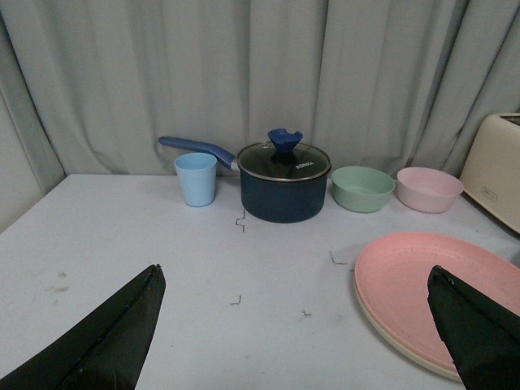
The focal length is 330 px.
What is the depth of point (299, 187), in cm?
52.8
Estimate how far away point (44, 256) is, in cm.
49.3
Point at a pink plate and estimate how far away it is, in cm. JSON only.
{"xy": [394, 266], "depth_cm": 45.9}
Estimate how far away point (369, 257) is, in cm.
45.2
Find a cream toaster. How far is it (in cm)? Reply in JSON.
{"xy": [490, 178], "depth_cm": 58.3}
